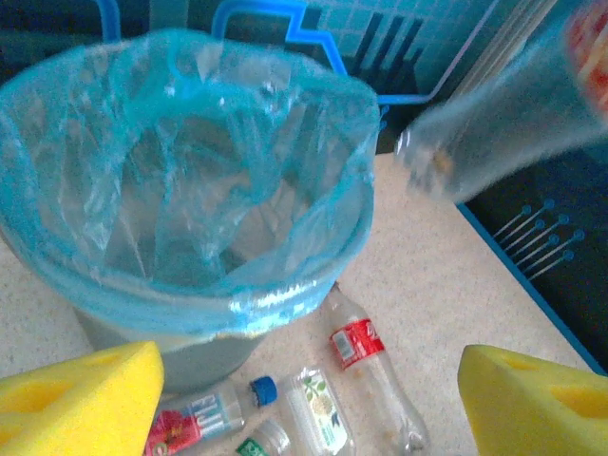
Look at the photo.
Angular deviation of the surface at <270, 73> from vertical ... 46 degrees
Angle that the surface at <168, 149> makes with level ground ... 62 degrees
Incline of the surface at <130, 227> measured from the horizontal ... 55 degrees
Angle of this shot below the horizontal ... 48 degrees
